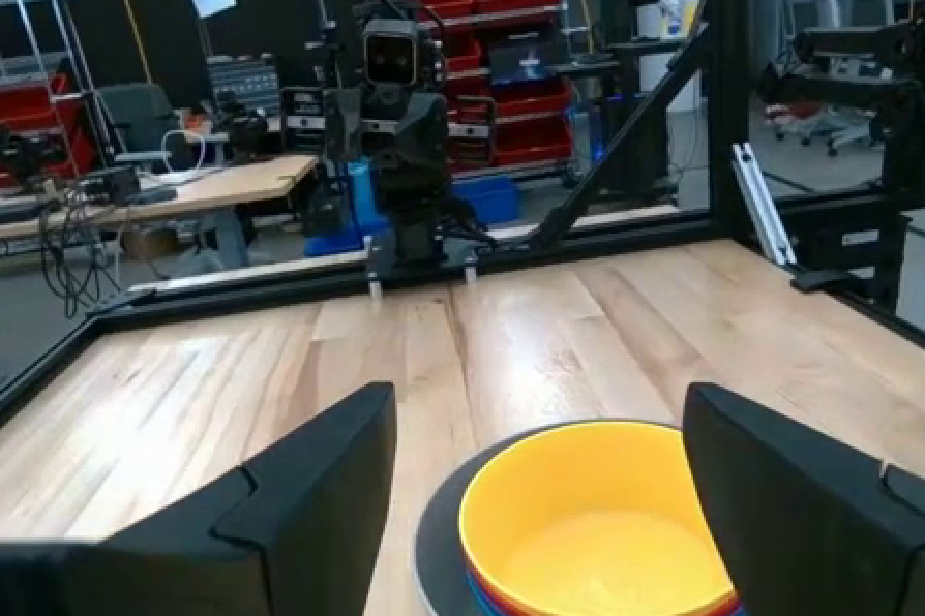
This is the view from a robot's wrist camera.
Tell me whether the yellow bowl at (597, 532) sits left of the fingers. no
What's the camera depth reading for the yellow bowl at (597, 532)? 29.8cm
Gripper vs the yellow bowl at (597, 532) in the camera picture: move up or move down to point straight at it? down
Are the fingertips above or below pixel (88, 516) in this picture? above
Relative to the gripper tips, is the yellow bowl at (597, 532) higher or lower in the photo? lower
